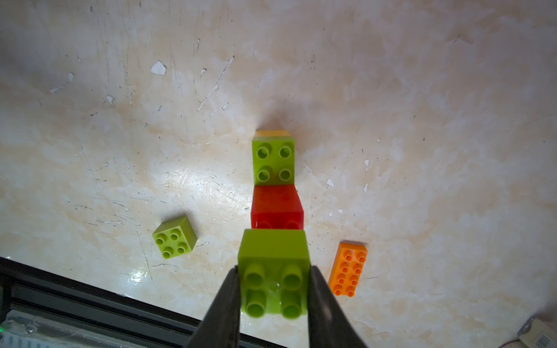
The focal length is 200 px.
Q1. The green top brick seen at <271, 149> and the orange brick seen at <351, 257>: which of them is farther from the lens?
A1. Out of the green top brick seen at <271, 149> and the orange brick seen at <351, 257>, the one further from the camera is the orange brick.

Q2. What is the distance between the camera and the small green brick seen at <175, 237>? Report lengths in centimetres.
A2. The small green brick seen at <175, 237> has a depth from the camera of 20.4 cm.

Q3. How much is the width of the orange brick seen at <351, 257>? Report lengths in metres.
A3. In reality, the orange brick seen at <351, 257> is 0.034 m wide.

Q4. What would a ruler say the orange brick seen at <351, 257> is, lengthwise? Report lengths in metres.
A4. Based on the photo, the length of the orange brick seen at <351, 257> is estimated at 0.063 m.

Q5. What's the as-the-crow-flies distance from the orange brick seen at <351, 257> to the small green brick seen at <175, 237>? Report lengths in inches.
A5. The small green brick seen at <175, 237> lies at a distance from the orange brick seen at <351, 257> of about 7.8 in.

